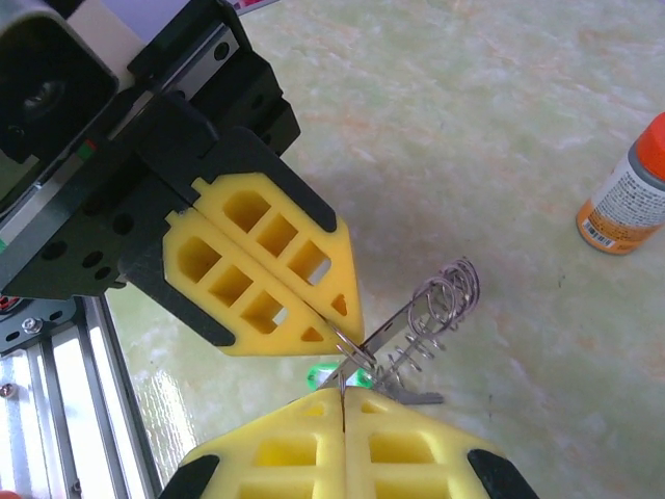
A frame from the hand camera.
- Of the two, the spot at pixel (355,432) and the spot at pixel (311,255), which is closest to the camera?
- the spot at pixel (355,432)
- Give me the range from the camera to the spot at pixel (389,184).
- approximately 382 mm
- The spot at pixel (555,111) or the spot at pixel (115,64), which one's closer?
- the spot at pixel (115,64)
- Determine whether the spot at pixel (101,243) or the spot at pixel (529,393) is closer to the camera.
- the spot at pixel (101,243)
